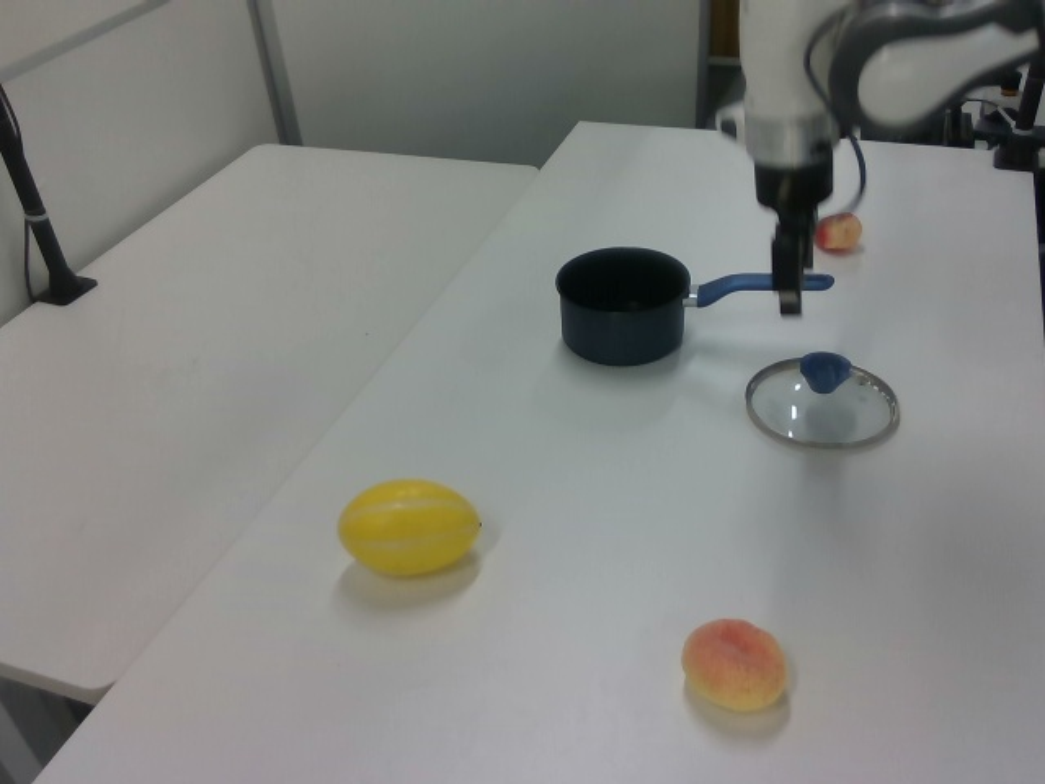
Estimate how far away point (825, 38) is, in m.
0.871
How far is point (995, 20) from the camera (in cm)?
75.7
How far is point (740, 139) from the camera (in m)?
0.980
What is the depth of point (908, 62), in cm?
77.5
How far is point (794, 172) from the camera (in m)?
0.951
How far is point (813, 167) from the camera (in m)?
0.951
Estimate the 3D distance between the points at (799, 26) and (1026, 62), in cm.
18.4
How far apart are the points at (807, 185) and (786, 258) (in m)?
0.072
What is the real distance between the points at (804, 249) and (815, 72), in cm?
18.2
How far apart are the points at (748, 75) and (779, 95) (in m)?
0.036
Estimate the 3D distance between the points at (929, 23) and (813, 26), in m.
0.114
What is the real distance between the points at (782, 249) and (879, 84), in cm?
21.1
